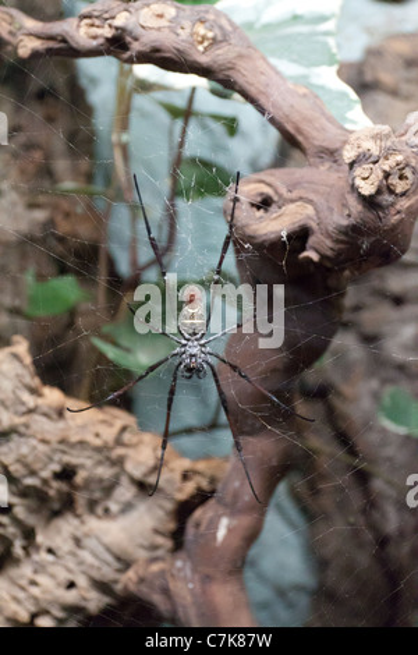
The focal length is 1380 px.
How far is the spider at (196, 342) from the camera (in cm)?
48.1
